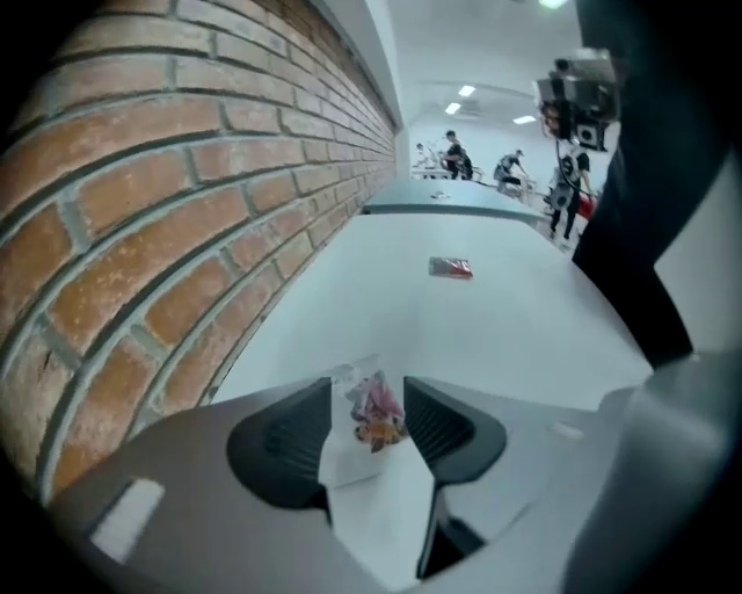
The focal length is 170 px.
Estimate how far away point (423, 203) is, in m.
0.618
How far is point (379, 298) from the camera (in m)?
0.240
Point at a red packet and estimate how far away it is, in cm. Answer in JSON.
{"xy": [451, 269], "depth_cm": 27.2}
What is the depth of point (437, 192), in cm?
80.7
